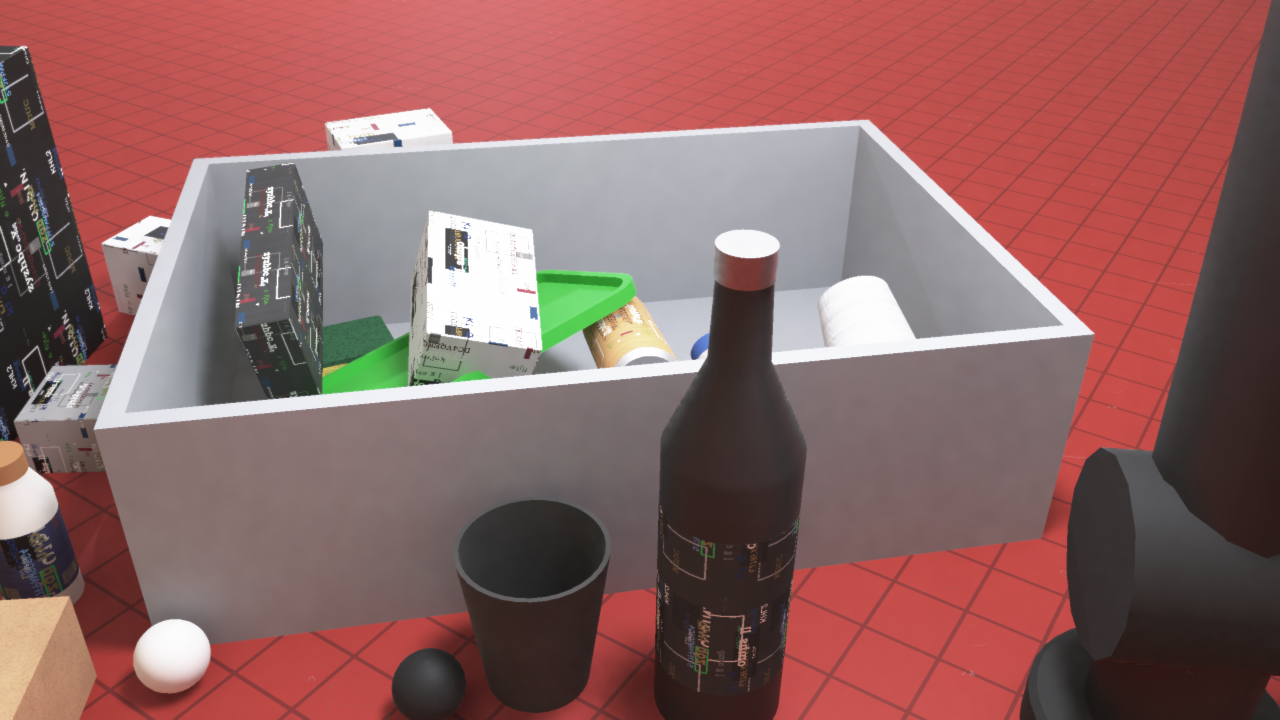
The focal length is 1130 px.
Which is nearer to us in this shot, the bottle at <729, 507> or the box at <281, 284>? the bottle
camera to the ball at <428, 685> longer than camera to pixel <167, 138>? True or false? false
Quick one: depth of pixel <427, 469>? Give it in m. roughly 0.674 m
Tell me how far into the scene pixel <319, 399> sits, measured from the camera. Give it in m. roughly 0.645 m
Which is closer: pixel <887, 57>, pixel <953, 448>? pixel <953, 448>
